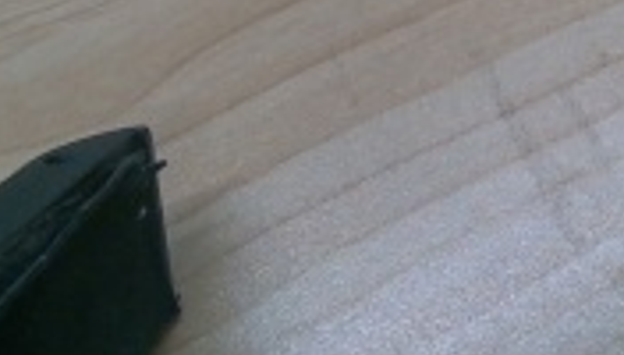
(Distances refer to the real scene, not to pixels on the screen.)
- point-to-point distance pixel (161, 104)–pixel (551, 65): 5.5 centimeters.
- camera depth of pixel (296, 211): 10.3 centimeters.
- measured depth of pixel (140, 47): 11.6 centimeters.
